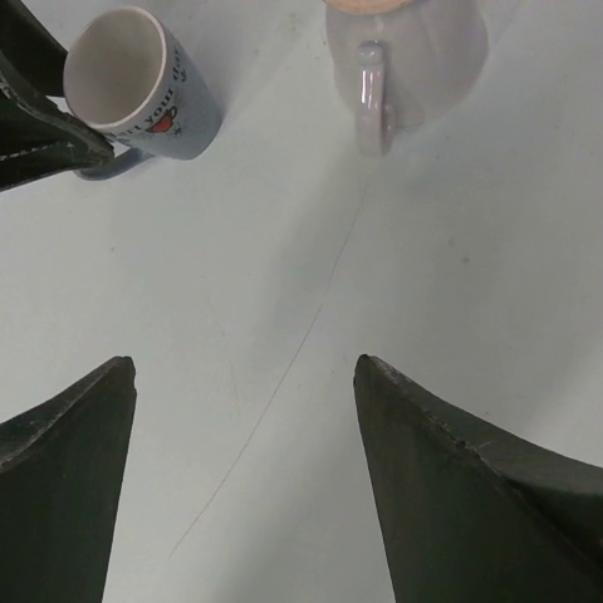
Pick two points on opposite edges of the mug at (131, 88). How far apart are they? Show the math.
Actual size ~ 7.7 cm
Endpoints: (68, 104), (199, 73)
Size in pixels = sqrt((199 - 68)**2 + (104 - 73)**2) = 135 px
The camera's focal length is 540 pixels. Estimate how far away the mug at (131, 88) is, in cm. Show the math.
Depth = focal length * actual size / size in pixels = 540 * 7.7 / 135 = 30.8 cm
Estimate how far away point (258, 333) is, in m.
0.336
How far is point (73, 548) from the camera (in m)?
0.096
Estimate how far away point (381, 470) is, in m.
0.123
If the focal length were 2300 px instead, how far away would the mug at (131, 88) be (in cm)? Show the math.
Depth = focal length * actual size / size in pixels = 2300 * 7.7 / 135 = 131.2 cm
